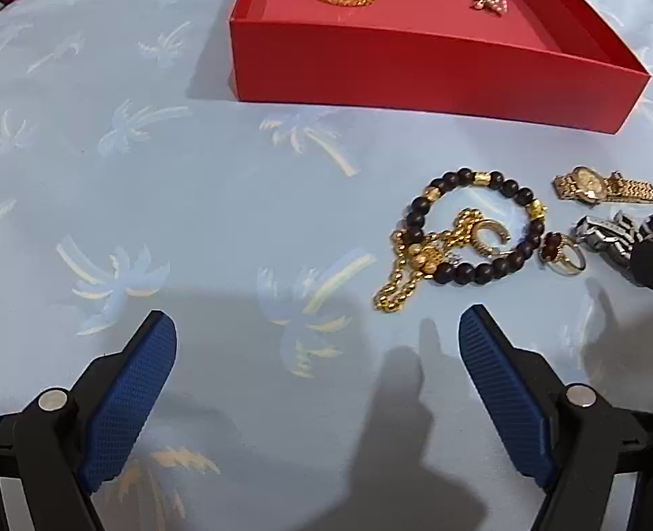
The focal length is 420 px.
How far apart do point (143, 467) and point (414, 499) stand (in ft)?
0.278

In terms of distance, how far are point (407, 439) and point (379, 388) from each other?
20mm

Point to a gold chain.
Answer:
(417, 265)

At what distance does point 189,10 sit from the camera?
0.259 meters

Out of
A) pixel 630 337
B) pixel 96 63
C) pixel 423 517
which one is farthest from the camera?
pixel 96 63

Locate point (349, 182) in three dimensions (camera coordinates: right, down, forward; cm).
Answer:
(1.0, -3.6, 18.0)

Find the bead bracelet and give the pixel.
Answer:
(478, 231)

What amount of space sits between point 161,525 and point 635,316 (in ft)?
0.657

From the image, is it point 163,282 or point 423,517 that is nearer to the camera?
point 423,517

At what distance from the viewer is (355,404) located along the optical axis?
0.132m

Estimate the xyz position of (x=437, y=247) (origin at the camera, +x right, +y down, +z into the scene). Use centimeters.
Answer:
(4.4, -0.6, 16.4)

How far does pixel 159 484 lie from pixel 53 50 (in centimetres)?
28.8

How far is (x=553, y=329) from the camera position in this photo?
0.149 m

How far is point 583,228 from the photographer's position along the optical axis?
16.6cm

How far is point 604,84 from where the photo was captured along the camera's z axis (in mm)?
183

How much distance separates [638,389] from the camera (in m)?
0.134

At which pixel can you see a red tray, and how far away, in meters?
(424,70), 0.185 meters

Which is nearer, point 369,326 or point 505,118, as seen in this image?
point 369,326

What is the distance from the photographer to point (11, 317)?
0.435ft

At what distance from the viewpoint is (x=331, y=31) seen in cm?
16.7
